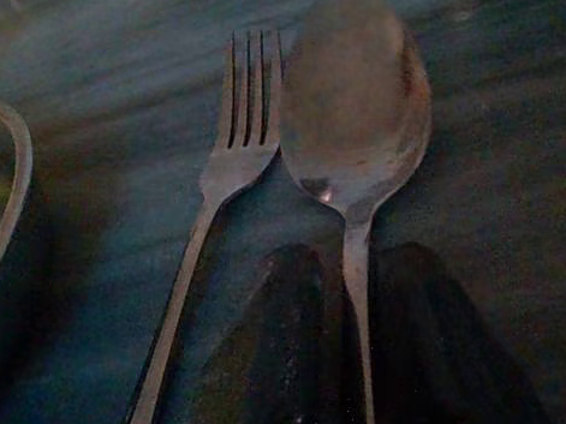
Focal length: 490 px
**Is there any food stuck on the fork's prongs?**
No, the prongs have no food on them.

**Do you think the surface at 154,77 or the surface at 24,384 is closer to the camera?**
The surface at 24,384, I think.

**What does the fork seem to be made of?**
It seems to be made of metal.

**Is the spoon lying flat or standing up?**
Lying flat

